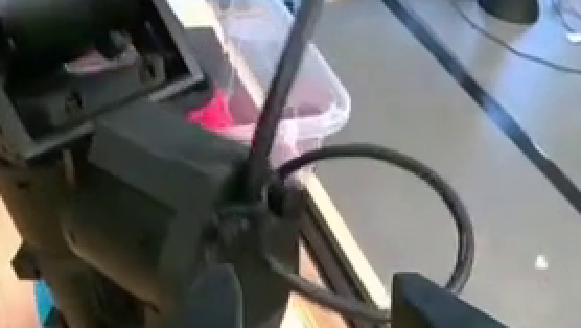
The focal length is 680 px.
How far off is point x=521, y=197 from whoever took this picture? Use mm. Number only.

1992

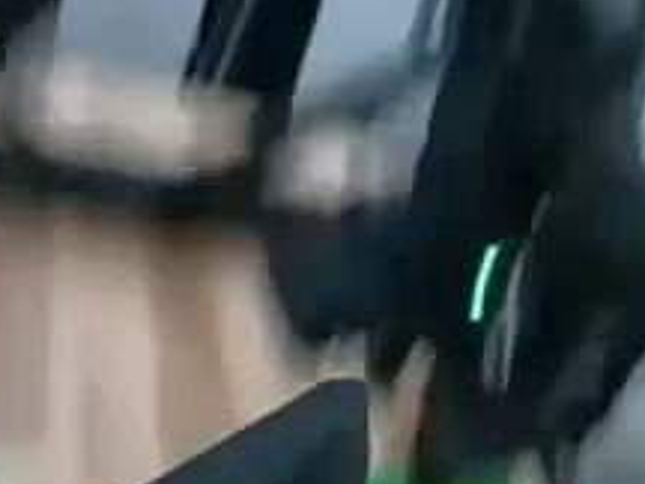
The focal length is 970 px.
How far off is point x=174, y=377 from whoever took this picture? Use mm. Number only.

559

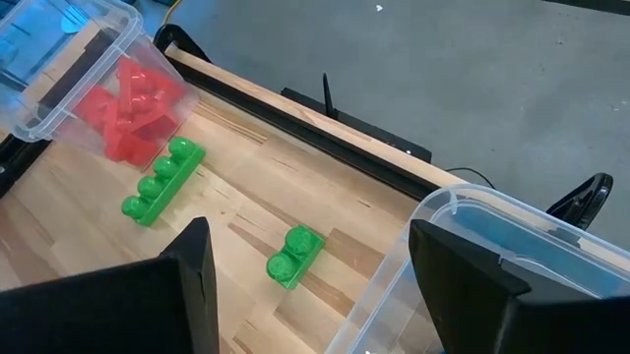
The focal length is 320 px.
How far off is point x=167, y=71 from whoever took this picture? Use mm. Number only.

420

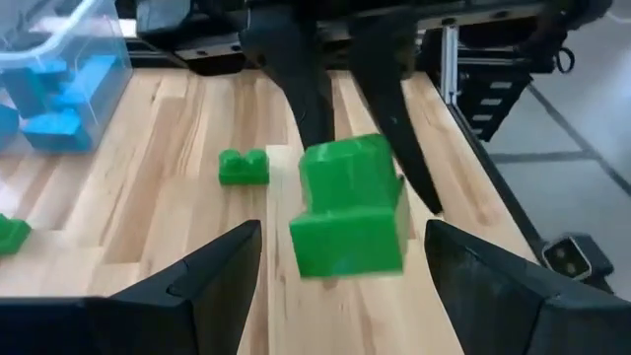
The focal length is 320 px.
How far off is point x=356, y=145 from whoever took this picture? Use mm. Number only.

102

